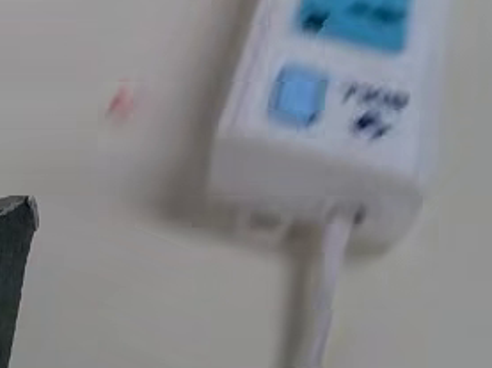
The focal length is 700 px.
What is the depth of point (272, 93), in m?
0.179
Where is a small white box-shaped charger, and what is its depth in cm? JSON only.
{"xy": [327, 121], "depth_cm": 17.5}
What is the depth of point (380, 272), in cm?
17.5
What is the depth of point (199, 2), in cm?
23.4
